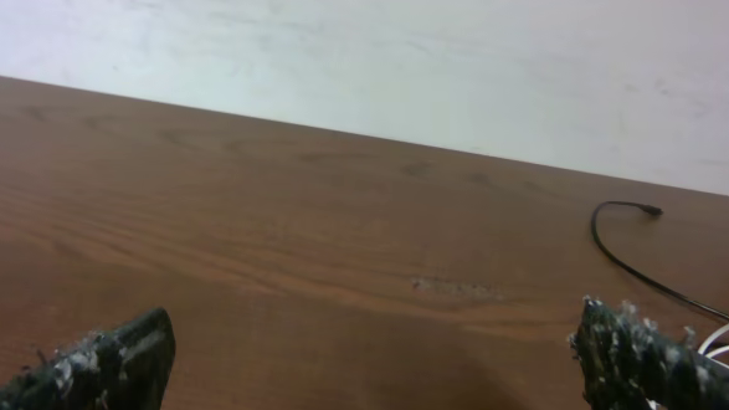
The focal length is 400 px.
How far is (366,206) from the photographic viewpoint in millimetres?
450

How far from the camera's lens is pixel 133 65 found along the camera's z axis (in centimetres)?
60.5

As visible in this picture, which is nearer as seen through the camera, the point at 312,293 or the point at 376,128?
the point at 312,293

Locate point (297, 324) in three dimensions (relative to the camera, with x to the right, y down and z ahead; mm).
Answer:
(-50, 90, 303)

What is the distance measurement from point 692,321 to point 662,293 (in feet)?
0.109

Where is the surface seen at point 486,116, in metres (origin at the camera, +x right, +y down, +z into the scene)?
(0.174, -0.127, 0.573)

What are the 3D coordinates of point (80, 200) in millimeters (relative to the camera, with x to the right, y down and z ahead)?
(-282, -4, 398)

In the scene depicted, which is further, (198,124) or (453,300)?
(198,124)

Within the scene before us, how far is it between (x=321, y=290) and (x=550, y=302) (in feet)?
0.665

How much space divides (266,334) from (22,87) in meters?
0.618

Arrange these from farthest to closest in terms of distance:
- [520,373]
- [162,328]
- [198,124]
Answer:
[198,124], [520,373], [162,328]

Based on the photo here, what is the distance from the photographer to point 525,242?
0.427 metres

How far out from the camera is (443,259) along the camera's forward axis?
38.9cm

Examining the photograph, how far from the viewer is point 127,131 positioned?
0.535m

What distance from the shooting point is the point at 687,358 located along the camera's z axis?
6.6cm

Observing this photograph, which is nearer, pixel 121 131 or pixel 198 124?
pixel 121 131

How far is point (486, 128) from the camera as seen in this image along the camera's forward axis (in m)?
0.582

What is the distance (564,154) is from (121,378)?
2.045ft

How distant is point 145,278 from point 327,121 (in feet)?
1.179

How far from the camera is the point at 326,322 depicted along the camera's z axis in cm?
30.9

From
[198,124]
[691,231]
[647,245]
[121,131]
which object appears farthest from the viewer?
[198,124]

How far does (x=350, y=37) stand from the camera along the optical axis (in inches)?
21.42

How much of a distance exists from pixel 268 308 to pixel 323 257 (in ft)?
0.249
